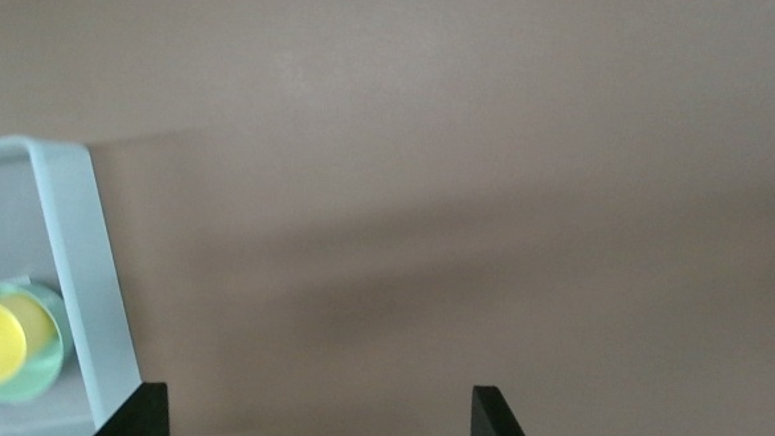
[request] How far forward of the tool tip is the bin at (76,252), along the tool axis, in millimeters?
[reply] 275 millimeters
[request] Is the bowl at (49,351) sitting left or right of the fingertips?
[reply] Left
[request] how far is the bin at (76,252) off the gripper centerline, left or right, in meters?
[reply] Left 0.230 meters
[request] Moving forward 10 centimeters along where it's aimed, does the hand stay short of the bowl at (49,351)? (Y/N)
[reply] Y
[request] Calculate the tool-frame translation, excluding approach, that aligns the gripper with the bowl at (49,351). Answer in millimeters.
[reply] Left 288 millimeters / down 115 millimeters
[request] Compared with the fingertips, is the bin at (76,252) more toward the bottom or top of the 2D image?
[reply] Top
